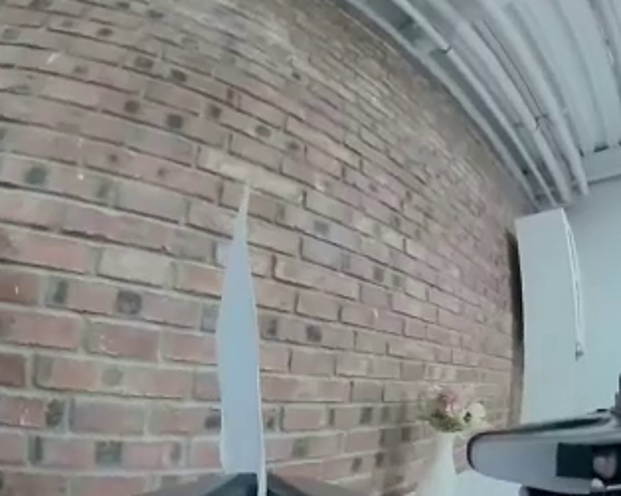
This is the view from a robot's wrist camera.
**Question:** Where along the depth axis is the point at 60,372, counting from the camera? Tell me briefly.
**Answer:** The z-distance from the camera to the point at 60,372 is 31.5 cm.

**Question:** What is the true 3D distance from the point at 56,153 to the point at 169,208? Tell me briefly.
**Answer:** The point at 56,153 and the point at 169,208 are 21.7 cm apart.

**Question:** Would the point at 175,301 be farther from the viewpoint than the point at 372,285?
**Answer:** No.

